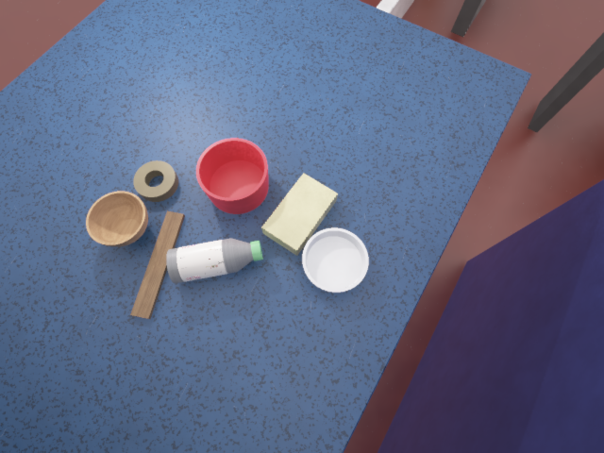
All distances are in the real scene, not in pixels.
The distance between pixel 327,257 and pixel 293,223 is 7.6 cm.
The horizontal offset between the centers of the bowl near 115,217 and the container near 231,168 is 19.1 cm.
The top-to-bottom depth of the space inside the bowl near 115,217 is 4.7 cm.
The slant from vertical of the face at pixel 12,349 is 90 degrees.
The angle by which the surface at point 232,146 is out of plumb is 3 degrees.
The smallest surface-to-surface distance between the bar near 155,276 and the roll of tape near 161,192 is 2.6 cm.
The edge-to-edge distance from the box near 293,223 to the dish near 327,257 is 0.5 cm.
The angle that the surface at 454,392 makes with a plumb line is 0 degrees.
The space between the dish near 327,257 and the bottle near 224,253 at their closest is 6.1 cm.
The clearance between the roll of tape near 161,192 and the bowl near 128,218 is 1.7 cm.
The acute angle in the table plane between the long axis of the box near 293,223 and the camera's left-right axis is 56 degrees.
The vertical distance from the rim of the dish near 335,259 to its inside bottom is 1.9 cm.
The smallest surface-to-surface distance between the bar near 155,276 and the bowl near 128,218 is 2.1 cm.
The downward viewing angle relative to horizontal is 69 degrees.
